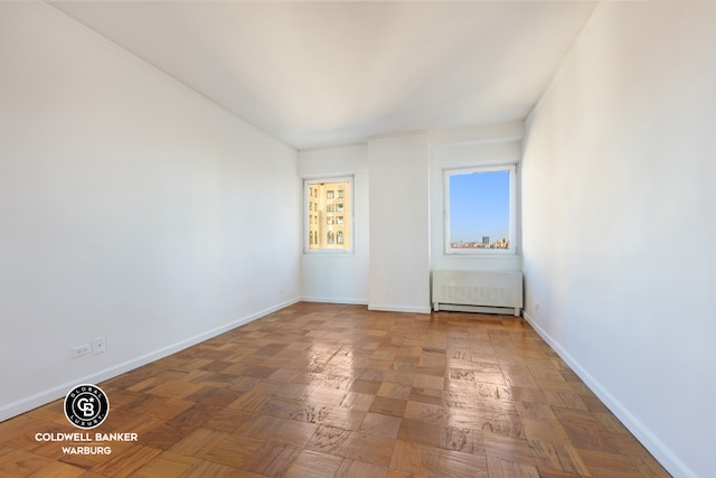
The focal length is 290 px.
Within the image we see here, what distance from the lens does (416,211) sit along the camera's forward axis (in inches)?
174

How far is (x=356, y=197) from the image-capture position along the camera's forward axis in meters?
5.15

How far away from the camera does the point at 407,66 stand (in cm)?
271

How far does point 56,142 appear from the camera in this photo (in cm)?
205

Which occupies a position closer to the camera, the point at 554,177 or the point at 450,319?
the point at 554,177

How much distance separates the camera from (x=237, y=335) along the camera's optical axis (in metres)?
3.46

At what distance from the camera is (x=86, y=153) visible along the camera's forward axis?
2215mm

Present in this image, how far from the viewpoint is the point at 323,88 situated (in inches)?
124

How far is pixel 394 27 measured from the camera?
2213 millimetres

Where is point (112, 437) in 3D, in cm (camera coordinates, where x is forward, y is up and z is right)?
(164, -114, -141)

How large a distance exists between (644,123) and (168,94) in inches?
149

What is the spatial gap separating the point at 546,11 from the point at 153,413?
12.7ft

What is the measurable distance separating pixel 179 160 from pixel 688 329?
3.95 m

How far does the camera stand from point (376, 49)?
2.46 metres

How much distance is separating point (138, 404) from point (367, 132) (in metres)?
4.10

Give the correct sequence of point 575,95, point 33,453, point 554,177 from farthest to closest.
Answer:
point 554,177 > point 575,95 > point 33,453

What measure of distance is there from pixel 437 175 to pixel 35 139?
4.55m

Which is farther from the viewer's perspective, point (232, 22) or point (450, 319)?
point (450, 319)

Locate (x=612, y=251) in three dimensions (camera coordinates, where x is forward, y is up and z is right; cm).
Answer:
(185, -8, 164)

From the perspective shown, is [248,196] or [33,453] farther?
[248,196]

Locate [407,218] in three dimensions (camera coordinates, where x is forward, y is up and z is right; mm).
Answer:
(4477, 315, 779)

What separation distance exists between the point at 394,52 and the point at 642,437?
10.2 ft

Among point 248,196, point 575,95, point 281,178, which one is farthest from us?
point 281,178
